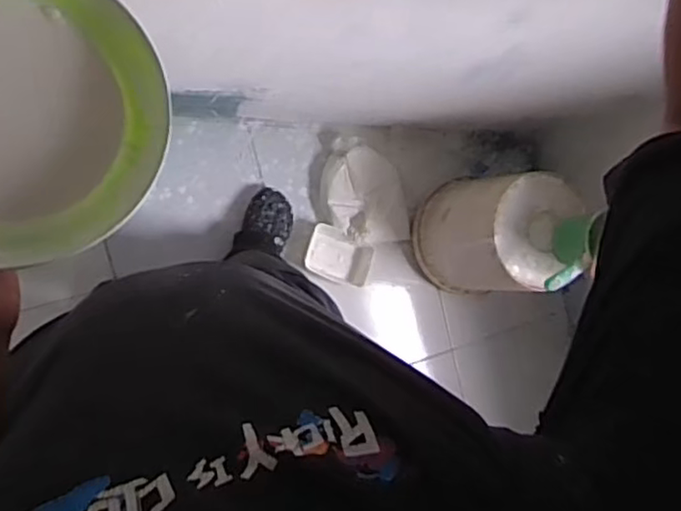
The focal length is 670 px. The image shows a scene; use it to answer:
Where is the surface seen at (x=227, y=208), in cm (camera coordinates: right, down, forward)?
(-28.4, -11.9, 167.7)

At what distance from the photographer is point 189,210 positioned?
5.380 ft

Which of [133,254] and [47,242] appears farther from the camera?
[133,254]

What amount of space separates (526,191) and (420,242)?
369mm

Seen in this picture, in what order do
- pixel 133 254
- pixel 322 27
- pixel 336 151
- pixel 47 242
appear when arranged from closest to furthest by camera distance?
pixel 47 242 → pixel 322 27 → pixel 133 254 → pixel 336 151

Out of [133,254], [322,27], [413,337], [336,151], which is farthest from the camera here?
[413,337]

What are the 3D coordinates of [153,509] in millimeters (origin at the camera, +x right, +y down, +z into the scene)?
(-79, 107, 281)

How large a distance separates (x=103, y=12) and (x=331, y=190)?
4.066 ft

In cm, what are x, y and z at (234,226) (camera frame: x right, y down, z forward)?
(-27.0, -7.3, 169.0)

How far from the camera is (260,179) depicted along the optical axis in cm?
169.9

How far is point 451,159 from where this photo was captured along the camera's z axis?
183.1 cm

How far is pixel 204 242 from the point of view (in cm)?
166.1

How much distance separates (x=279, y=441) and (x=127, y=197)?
248 millimetres

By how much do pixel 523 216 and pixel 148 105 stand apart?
1.200 meters

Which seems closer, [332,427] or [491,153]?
[332,427]

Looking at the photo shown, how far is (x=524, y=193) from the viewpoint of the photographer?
154.7 centimetres

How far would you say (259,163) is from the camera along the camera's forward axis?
5.579 feet

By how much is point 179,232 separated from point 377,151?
1.873ft

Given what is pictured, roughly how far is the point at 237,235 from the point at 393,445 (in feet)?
4.477

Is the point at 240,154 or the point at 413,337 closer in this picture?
the point at 240,154

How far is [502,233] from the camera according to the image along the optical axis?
1.509m

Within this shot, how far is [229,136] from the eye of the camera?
5.487 ft

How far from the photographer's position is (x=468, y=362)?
6.386 feet
